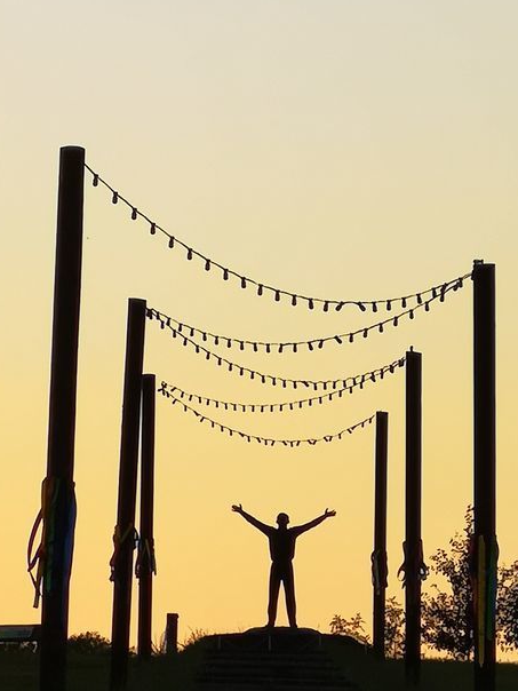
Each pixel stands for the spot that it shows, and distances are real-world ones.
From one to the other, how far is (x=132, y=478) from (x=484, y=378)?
10.5 metres

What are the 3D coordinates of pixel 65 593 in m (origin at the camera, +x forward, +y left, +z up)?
(25.76, 2.39, -3.06)

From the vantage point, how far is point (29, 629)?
53.5 metres

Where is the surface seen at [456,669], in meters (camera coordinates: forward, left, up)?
(47.31, -4.47, -7.32)

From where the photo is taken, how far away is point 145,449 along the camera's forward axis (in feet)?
154

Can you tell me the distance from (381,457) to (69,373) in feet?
89.8

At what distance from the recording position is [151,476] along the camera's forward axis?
153 ft

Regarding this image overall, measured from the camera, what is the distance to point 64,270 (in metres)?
26.7

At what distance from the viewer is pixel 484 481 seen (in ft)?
97.6

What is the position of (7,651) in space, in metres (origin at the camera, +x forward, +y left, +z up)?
(50.27, 6.08, -7.39)

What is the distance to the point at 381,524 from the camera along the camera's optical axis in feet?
172

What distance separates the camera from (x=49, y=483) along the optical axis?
25952 mm

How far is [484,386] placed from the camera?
2997 centimetres

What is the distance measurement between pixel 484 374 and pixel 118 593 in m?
9.71

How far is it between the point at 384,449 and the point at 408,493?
975 centimetres

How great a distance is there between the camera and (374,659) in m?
46.3
